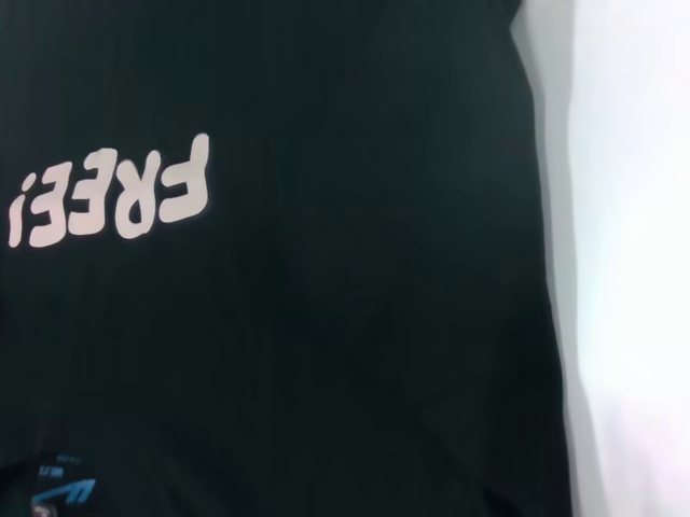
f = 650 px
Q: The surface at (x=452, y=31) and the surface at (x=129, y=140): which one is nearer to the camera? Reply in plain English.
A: For the surface at (x=452, y=31) versus the surface at (x=129, y=140), closer to the camera is the surface at (x=452, y=31).
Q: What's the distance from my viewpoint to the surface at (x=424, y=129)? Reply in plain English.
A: The range from the camera to the surface at (x=424, y=129) is 278 millimetres.
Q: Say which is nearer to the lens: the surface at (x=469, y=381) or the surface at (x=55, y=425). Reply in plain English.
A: In the depth comparison of the surface at (x=469, y=381) and the surface at (x=55, y=425), the closer one is the surface at (x=469, y=381).
